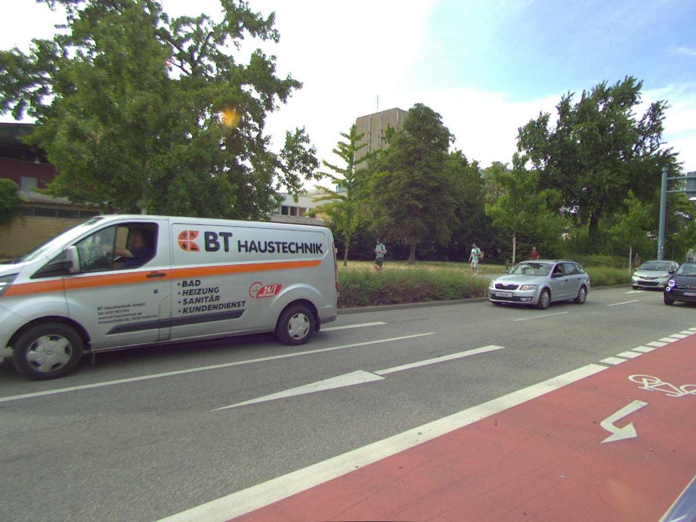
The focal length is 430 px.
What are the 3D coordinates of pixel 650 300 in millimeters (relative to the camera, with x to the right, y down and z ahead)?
(10924, 1378, 15038)

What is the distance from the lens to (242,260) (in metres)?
6.55

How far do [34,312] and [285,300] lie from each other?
125 inches

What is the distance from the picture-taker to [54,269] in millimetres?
5222

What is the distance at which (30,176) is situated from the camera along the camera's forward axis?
42.9m

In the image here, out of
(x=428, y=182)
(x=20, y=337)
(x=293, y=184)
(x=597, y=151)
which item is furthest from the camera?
(x=597, y=151)

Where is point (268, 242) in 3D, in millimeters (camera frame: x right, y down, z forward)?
(-1227, -284, 6773)

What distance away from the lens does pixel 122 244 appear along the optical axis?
5.87m

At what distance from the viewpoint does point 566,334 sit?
8269 millimetres

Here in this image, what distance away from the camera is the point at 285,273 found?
22.9ft

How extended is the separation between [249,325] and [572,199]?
150 feet

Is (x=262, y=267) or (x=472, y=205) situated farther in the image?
(x=472, y=205)

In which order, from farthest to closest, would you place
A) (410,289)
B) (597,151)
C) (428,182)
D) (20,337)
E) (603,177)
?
(597,151) > (603,177) > (428,182) > (410,289) > (20,337)

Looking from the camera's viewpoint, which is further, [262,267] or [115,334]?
[262,267]

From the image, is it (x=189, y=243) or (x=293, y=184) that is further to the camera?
(x=293, y=184)

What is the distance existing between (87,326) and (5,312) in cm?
91

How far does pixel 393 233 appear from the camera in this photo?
2975 centimetres

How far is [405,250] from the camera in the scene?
129 ft

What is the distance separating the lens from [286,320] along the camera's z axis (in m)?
7.09

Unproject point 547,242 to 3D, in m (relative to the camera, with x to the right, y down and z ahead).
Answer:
(17.33, -1.59, 36.59)

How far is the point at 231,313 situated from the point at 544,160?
43835 mm

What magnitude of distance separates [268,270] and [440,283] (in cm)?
796

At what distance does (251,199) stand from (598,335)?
1470cm
